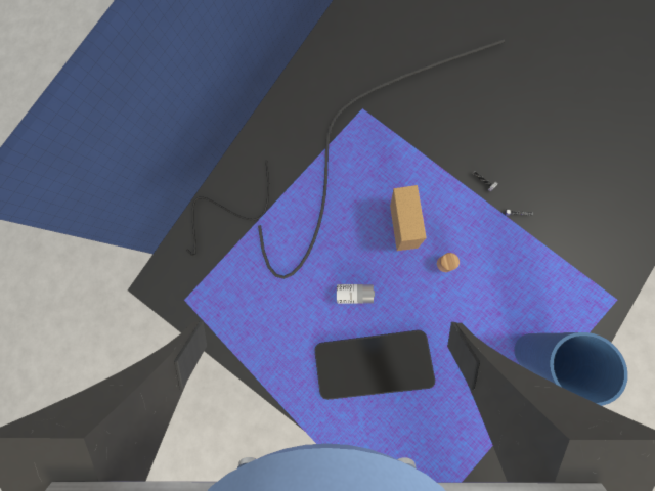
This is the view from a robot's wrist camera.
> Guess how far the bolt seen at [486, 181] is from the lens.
Maybe 45.7 centimetres.
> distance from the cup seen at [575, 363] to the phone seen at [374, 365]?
Best guess: 23.3 centimetres.
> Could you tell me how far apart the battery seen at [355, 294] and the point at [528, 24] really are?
Somewhere around 49.5 centimetres.
